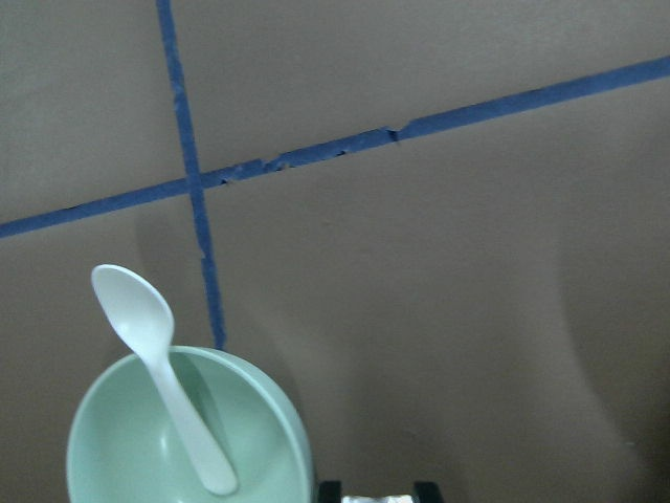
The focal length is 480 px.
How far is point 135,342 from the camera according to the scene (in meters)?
0.249

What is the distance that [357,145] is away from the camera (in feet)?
0.901

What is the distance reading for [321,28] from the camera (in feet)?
0.923

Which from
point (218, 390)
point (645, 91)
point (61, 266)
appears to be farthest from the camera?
point (61, 266)

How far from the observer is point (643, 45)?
23.9cm

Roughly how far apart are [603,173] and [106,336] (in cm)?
31.0

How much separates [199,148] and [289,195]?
0.067 meters

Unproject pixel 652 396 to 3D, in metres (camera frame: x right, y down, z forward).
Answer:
(0.154, 0.071, 0.234)

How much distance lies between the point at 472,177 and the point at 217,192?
5.95 inches

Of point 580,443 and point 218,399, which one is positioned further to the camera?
point 218,399

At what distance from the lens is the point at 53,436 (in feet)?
1.073

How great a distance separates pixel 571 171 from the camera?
24.7cm

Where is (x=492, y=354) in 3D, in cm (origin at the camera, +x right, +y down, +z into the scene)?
(8.2, 5.5, 25.5)

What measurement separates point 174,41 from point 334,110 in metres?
0.118

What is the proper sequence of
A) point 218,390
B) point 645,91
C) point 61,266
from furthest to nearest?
point 61,266
point 218,390
point 645,91

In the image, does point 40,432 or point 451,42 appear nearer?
point 451,42

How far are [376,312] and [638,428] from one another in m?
0.140

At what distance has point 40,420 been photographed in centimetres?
33.0

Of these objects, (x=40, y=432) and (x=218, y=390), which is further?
(x=40, y=432)

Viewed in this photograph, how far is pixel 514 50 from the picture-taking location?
25.4cm

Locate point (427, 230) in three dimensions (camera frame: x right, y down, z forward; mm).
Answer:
(50, -11, 265)

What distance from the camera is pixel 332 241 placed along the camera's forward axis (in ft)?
0.912

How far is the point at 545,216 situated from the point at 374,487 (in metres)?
0.174
